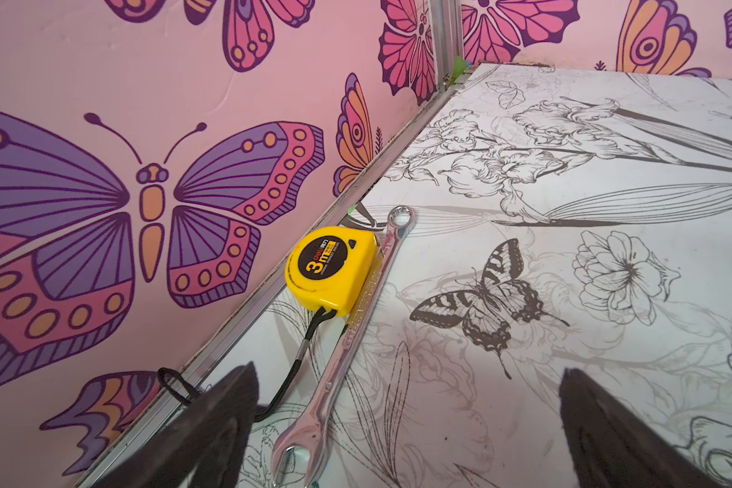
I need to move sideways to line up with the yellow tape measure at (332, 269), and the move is 0.047 meters left.
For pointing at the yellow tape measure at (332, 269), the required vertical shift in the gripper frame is down.
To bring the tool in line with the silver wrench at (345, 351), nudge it left.
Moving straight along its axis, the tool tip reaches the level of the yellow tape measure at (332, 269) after 0.108 meters.
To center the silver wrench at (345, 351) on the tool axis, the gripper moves 0.036 meters left and 0.071 meters down.
